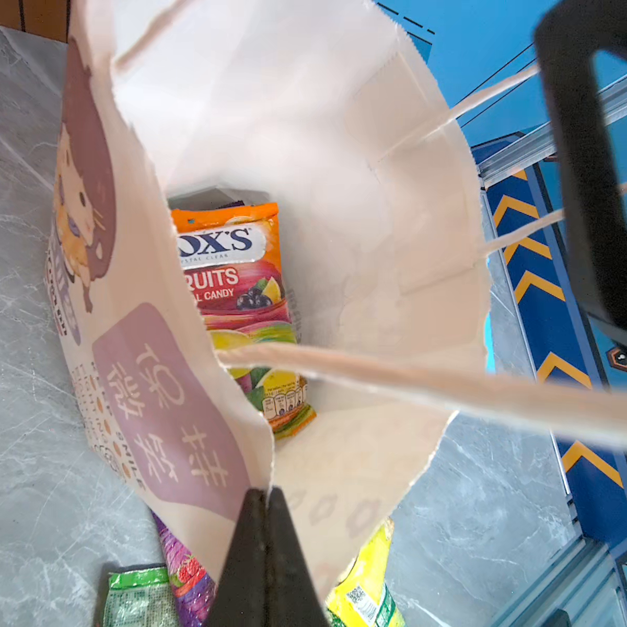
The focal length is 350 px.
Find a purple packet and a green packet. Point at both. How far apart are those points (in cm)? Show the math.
Purple packet: pixel (195, 589), depth ≈ 29.3 cm
Green packet: pixel (139, 593), depth ≈ 28.9 cm
Difference across the image ≈ 4.5 cm
Depth difference = 29.3 - 28.9 = 0.4 cm
Total distance = sqrt(difference across the image^2 + depth difference^2) = sqrt(4.5^2 + 0.4^2) = 4.5 cm
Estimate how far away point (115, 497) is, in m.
0.297
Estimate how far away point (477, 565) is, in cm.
48.8
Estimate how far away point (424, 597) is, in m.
0.429
